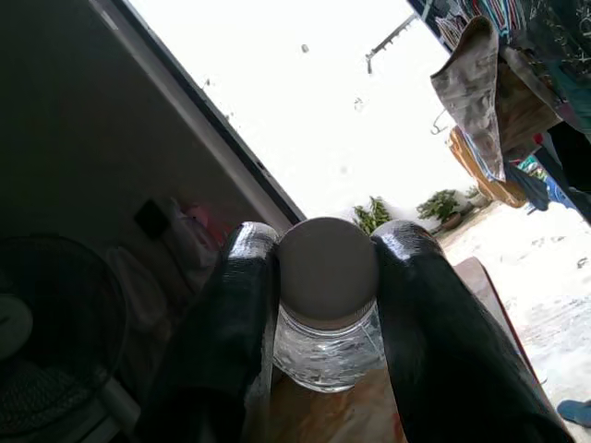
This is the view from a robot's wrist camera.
For the surface at 115,318 versus the surface at 452,278, the deeper object is the surface at 115,318.
The surface at 36,369 and the surface at 364,291 sit about 0.836 m from each other.
In this image, the depth of the surface at 514,46 is roughly 0.859 m.
Taking depth into account, the surface at 452,278 and the surface at 223,170 are 0.863 m apart.
A straight line from the surface at 344,427 to the surface at 514,46 would be 0.887 m long.
